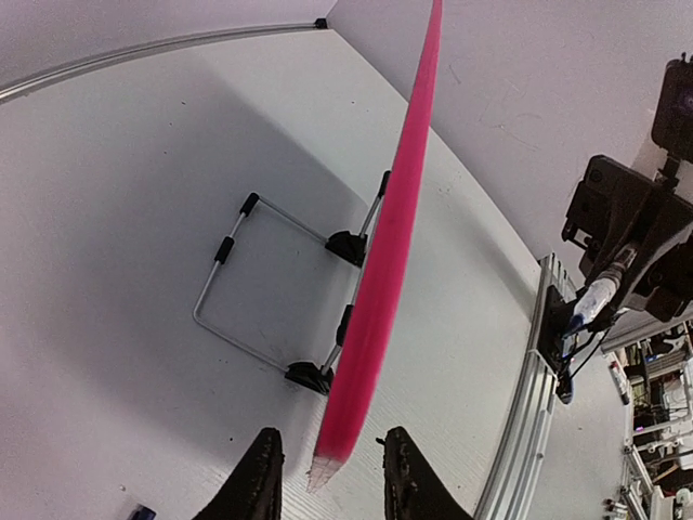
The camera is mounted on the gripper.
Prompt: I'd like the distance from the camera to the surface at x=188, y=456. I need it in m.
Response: 0.239 meters

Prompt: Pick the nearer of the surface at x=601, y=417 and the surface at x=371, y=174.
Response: the surface at x=371, y=174

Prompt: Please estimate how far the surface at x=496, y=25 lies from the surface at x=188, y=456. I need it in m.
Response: 0.800 meters

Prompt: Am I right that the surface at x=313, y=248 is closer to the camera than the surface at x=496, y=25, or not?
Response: yes

